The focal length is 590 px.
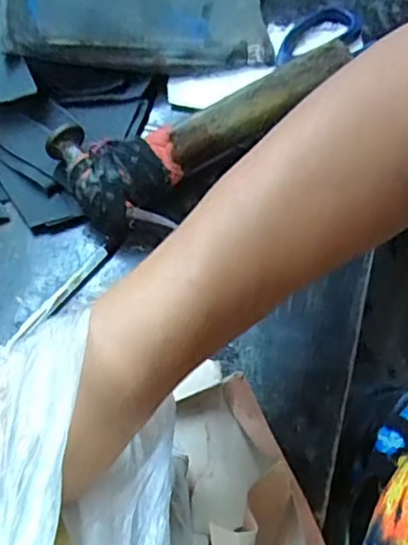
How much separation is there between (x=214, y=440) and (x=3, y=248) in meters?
0.207

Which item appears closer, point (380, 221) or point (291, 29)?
point (380, 221)

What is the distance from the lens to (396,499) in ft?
0.949

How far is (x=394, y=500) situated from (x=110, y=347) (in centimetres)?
17.2

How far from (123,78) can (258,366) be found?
24.7 cm

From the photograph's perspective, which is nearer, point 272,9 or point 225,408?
point 225,408

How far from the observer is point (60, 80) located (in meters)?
0.472

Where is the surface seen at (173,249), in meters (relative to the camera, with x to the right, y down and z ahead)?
(-0.013, -0.008, 0.264)

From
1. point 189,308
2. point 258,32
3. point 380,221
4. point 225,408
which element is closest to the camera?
point 189,308

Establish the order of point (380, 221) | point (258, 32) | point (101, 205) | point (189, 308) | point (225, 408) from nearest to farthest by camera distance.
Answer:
1. point (189, 308)
2. point (380, 221)
3. point (225, 408)
4. point (101, 205)
5. point (258, 32)

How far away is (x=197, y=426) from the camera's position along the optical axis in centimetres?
35.1

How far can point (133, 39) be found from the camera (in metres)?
0.479

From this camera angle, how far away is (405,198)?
0.287 metres

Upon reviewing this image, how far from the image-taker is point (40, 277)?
413mm

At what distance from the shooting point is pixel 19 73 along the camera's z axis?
1.484 ft

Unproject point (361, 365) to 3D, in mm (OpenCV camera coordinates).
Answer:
(308, 187, 1146)

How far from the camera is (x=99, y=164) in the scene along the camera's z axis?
1.364ft

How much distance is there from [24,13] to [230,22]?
16.3 cm

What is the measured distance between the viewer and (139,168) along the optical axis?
0.413 m

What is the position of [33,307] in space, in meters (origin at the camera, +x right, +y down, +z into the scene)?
(-0.116, 0.026, 0.402)

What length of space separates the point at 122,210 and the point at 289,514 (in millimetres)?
225

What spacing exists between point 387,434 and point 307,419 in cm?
7.0

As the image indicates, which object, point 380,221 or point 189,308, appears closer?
point 189,308
